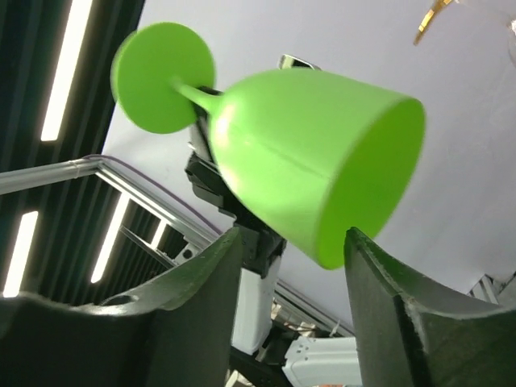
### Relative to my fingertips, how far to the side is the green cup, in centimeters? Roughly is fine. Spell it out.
Right one centimetre.

